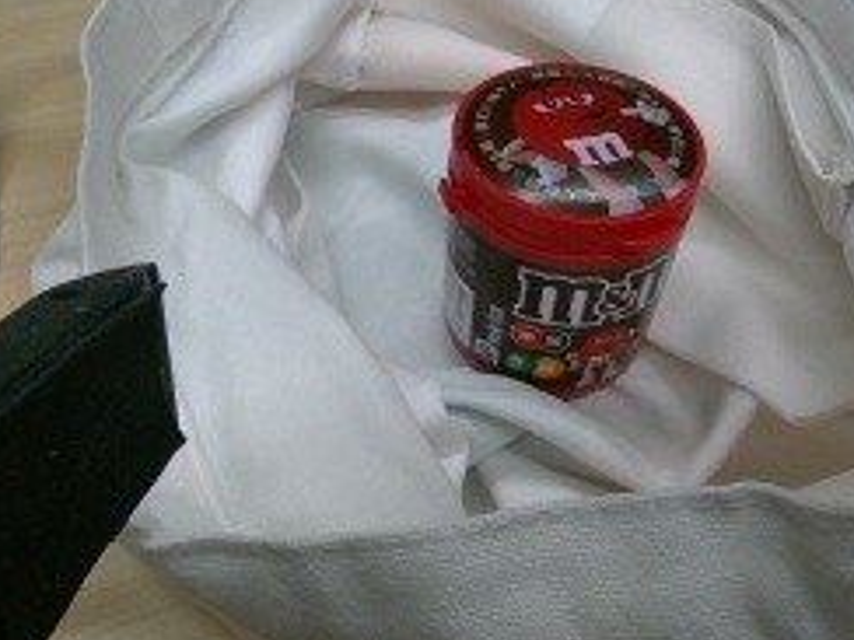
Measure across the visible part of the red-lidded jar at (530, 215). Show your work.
True size ≈ 6.0 cm
Endpoints: (440, 185), (669, 261)
Size in the image = √((669 - 440)² + (261 - 185)²) = 241 px
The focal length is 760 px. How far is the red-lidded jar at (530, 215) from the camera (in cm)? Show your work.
Depth = focal length · true size / size in the image = 760 · 6.0 / 241 = 18.9 cm
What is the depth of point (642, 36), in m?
0.275
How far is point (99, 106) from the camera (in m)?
0.200
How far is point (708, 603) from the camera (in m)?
0.107
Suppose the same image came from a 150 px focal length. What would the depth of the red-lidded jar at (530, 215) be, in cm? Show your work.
Depth = focal length · true size / size in the image = 150 · 6.0 / 241 = 3.7 cm
